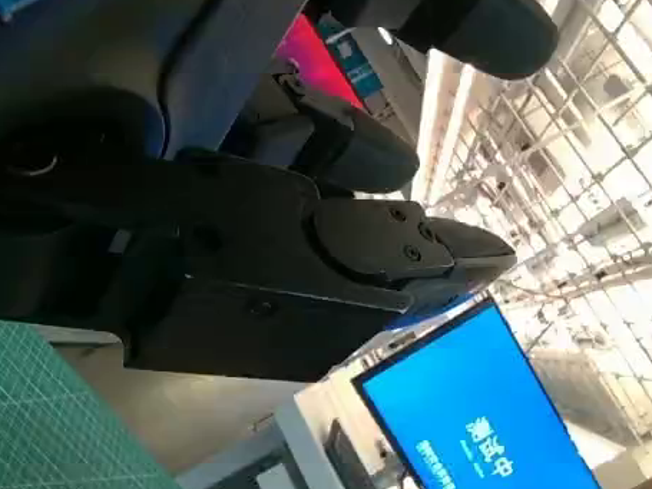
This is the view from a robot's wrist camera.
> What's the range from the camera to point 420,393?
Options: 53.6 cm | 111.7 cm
111.7 cm
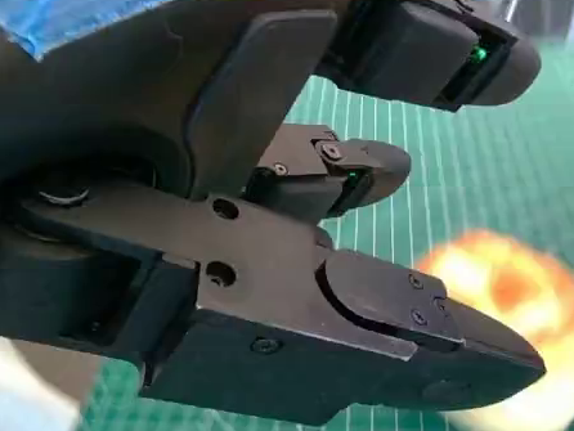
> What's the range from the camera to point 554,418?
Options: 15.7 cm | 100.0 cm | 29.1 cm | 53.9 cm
15.7 cm
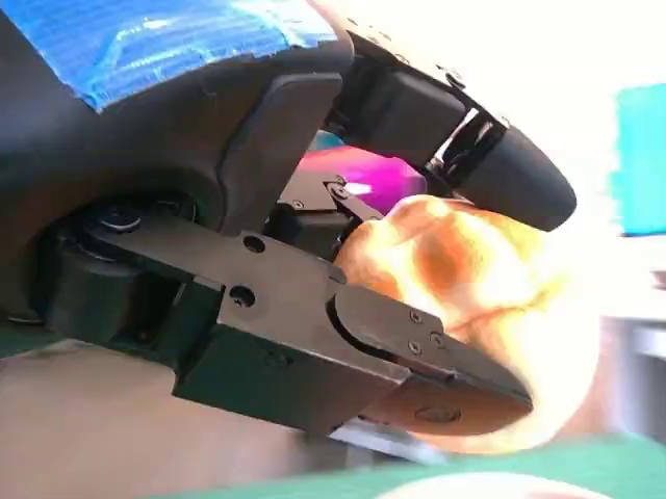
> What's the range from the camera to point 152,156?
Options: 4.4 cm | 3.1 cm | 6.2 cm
6.2 cm
